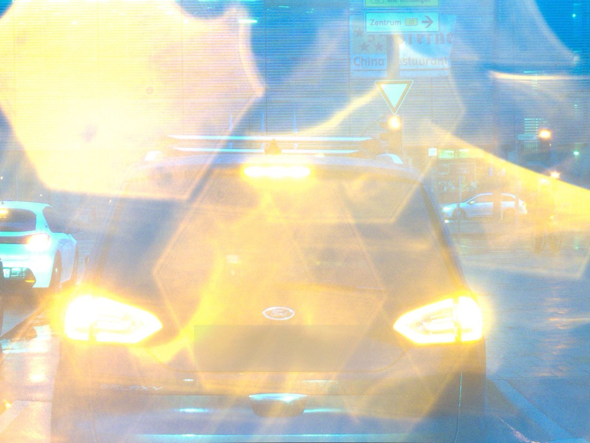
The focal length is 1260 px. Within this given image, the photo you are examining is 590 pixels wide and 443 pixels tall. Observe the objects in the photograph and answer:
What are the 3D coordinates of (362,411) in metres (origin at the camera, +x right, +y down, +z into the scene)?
(0.25, 0.70, 4.71)

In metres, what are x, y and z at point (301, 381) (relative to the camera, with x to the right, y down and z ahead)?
(0.03, 0.59, 4.72)

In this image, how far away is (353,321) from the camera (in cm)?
473

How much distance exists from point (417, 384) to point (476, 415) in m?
0.25

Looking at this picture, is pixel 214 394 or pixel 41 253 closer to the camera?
pixel 214 394

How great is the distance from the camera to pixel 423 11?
88.5 feet

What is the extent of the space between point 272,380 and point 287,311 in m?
0.26

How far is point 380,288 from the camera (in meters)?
4.75

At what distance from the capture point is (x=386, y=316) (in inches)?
185

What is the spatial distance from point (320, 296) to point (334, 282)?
2.8 inches

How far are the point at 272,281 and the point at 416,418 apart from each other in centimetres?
74

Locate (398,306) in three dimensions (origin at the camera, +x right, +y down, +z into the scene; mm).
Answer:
(384, 316, 4695)

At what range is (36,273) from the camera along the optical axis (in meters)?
17.8

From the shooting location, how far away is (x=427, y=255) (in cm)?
479

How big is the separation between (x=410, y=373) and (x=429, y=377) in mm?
75

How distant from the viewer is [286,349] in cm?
473

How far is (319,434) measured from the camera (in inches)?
184

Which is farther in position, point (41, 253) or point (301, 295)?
point (41, 253)

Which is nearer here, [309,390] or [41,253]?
[309,390]

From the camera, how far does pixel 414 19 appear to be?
88.6ft

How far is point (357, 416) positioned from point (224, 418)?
1.62 feet
